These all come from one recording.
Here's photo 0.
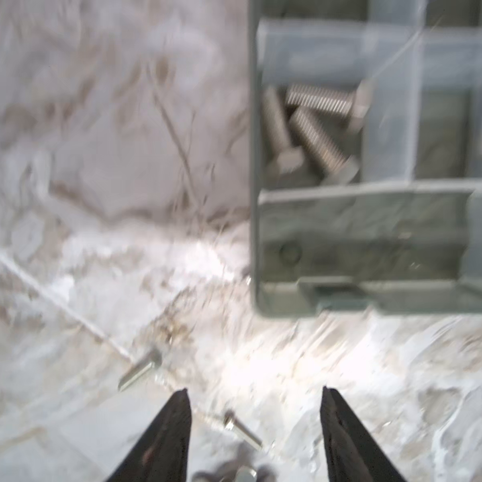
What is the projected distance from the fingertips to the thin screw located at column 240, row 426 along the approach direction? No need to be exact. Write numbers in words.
Seven centimetres.

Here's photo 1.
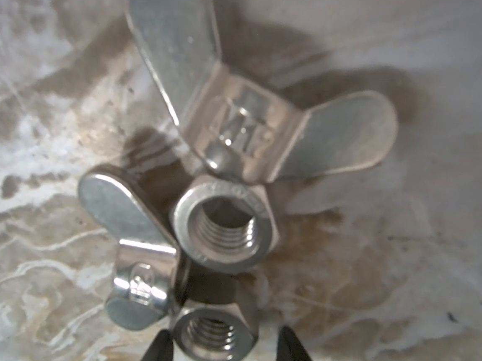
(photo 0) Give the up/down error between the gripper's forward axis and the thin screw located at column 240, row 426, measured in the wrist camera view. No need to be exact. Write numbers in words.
Down twelve centimetres.

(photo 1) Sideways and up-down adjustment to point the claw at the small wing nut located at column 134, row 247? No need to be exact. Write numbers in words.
Left two centimetres / up four centimetres.

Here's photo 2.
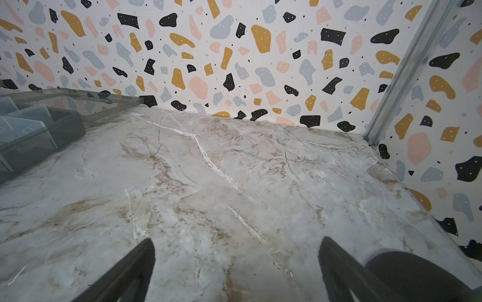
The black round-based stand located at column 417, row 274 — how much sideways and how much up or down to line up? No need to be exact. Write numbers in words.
Right nineteen centimetres / down ten centimetres.

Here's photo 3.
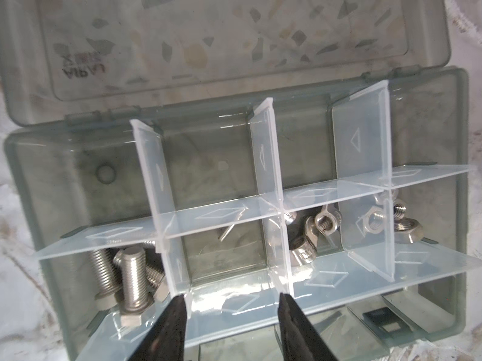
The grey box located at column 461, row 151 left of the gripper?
No.

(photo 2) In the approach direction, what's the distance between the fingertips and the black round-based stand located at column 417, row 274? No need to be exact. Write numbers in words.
Four centimetres.

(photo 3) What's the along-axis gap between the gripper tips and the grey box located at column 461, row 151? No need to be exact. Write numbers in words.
Eight centimetres.

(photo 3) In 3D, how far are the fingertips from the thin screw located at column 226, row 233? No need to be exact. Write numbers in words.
Nine centimetres.

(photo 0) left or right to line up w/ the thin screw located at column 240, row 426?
Left.

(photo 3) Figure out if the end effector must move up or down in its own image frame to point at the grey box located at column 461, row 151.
Up.

